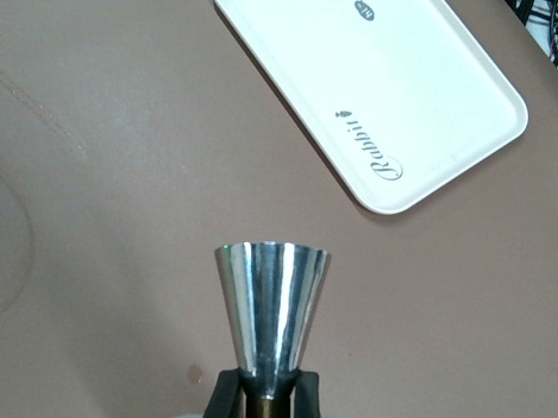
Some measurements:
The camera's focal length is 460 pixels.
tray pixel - <370, 67>
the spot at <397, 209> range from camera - 41.9 cm
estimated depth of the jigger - 15.2 cm
